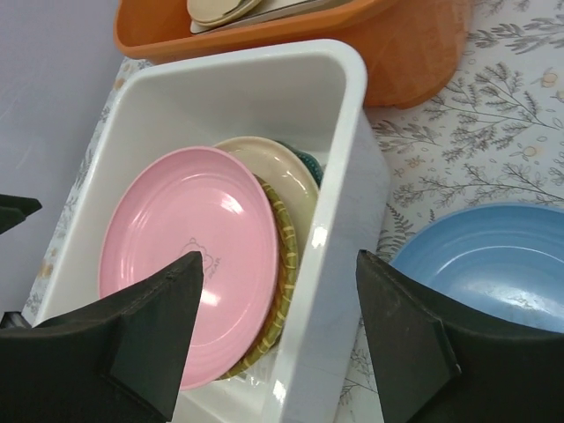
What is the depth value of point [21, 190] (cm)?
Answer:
approx. 68.6cm
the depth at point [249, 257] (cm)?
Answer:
approx. 27.7cm
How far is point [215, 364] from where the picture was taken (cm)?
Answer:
approx. 26.5cm
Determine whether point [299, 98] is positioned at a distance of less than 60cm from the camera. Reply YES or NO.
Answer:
YES
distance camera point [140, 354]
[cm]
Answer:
approx. 8.5cm
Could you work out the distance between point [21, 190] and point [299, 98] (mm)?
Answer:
approx. 673mm
